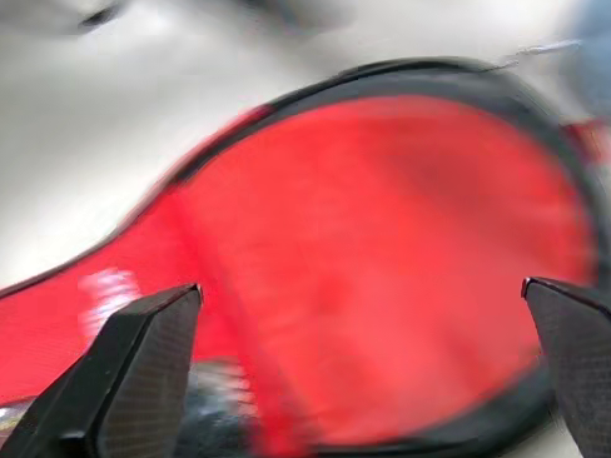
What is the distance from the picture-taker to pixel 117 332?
73mm

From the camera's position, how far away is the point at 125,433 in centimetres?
6.5

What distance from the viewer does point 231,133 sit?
23.9 cm

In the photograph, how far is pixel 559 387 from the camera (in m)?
0.091

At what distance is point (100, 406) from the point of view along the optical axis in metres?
0.060

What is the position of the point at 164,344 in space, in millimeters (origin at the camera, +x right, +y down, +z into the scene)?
(-23, 19, 81)

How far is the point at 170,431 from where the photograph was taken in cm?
8.2

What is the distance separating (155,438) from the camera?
0.243 feet

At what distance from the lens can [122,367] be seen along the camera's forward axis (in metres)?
0.066

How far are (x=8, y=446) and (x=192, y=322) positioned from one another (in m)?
0.045

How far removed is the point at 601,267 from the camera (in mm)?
175

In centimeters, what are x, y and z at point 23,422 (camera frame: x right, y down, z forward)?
(-3.5, 2.4, 6.0)

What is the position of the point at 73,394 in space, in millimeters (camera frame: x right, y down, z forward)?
(-30, 21, 62)
